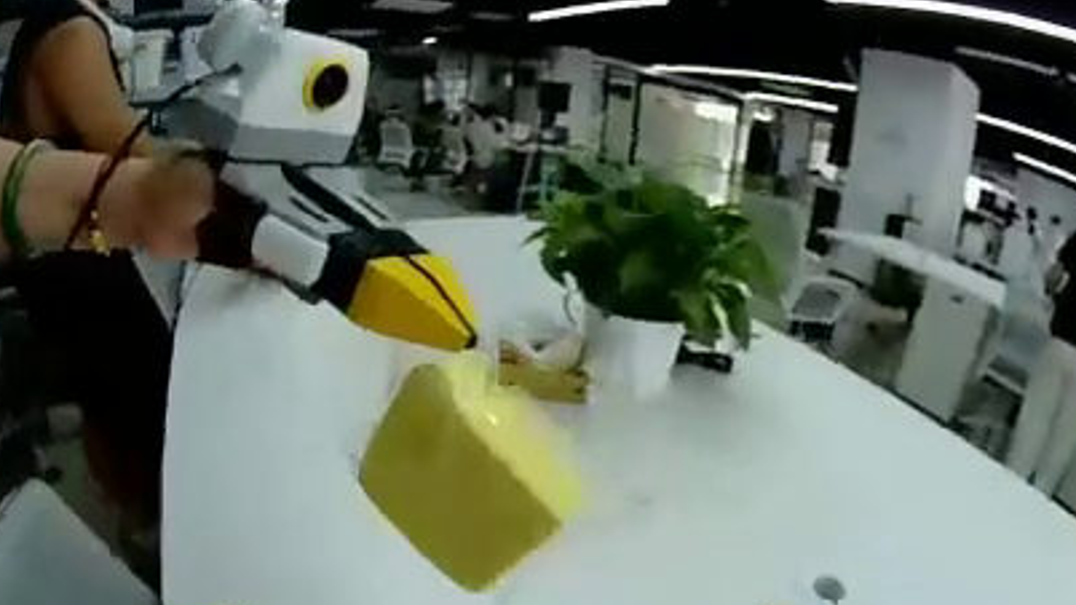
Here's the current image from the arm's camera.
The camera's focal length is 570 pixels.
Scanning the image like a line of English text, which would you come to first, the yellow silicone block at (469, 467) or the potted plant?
The yellow silicone block.
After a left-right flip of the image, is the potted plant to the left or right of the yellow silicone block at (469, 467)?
Left.
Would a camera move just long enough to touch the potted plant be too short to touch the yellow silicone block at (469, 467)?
No.
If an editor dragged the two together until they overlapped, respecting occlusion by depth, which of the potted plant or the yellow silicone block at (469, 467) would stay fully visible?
The yellow silicone block.
